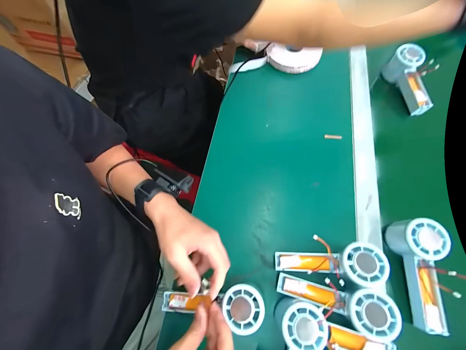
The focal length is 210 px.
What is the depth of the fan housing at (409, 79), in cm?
46.0
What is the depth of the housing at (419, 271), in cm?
31.6
